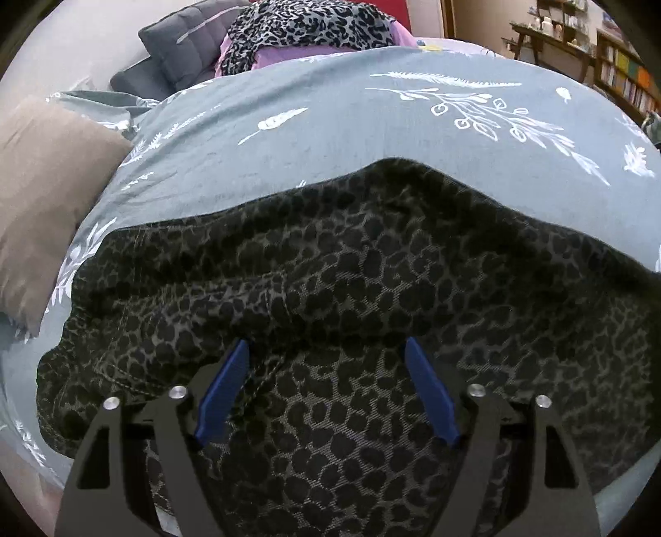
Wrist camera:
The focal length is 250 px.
Pixel (519,348) is how far from the camera?
A. 0.213m B. 0.098m C. 0.045m
B. 0.098m
Distance between pixel (141,331) and pixel (519,348) please
A. 0.214m B. 0.987m C. 2.121m D. 0.460m
A. 0.214m
Please compute the straight-line distance between pixel (272,65) and pixel (288,341).
A. 0.350m B. 0.609m
B. 0.609m
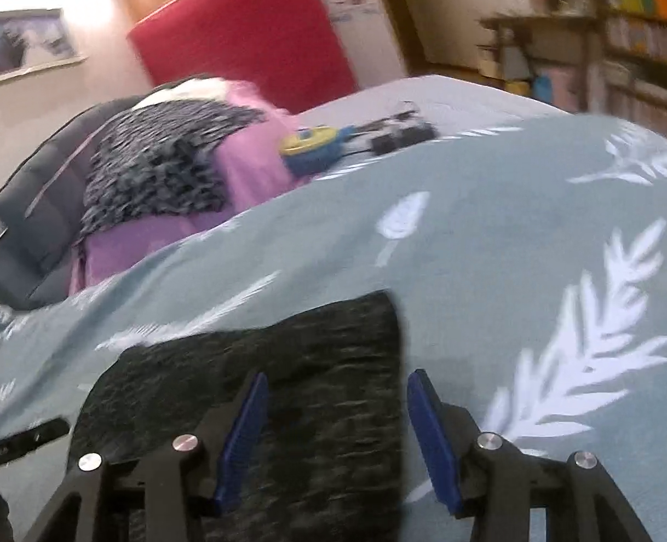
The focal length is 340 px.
Pixel (286,35) is how far from the camera?
A. 5.331m B. 11.333m C. 24.093m D. 2.508m
D. 2.508m
Distance between pixel (291,399) and pixel (450,95) please
A. 1.661m B. 0.401m C. 1.034m D. 0.644m
A. 1.661m
Please compute the straight-line distance between pixel (217,257) and pixel (286,35).
A. 1.420m B. 2.987m
B. 2.987m
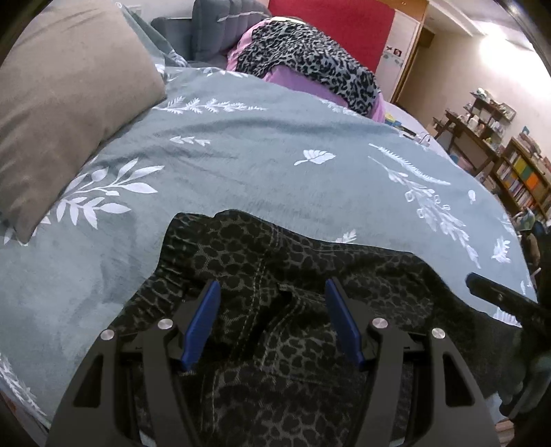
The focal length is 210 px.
Pixel (336,358) is how far from the camera?
A. 0.060m B. 0.132m
B. 0.132m
Distance between pixel (387,183) and pixel (239,350) please
A. 0.402m B. 0.184m
A. 0.402m
Please compute the straight-line distance between pixel (273,350) and pixel (244,348). I need it in m.
0.019m
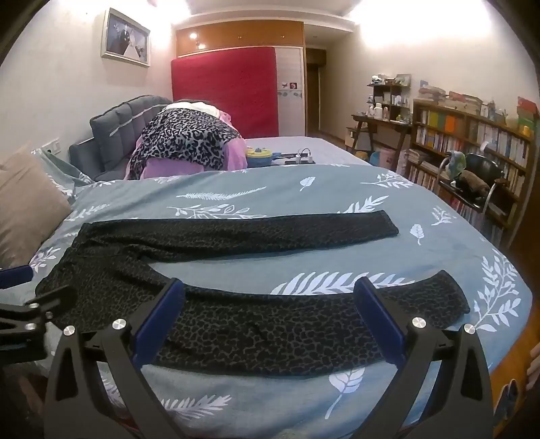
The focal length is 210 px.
Pixel (288,205) is how far from the camera?
A. 0.611m B. 0.301m C. 1.242m
A. 0.611m
Distance between pixel (397,94) and pixel (288,205) please
A. 3.045m B. 2.040m
A. 3.045m
Please compute the straight-line distance between pixel (438,153) and pixel (254,157).
A. 2.092m B. 3.115m
A. 2.092m
